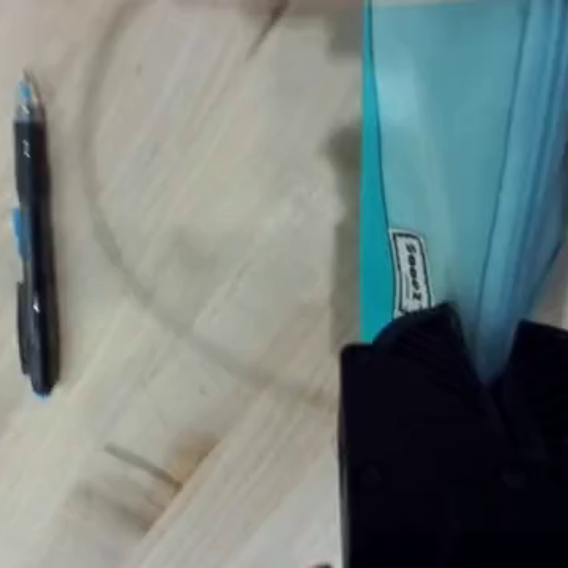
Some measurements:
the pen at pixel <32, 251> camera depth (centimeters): 25.9
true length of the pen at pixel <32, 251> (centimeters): 14.6
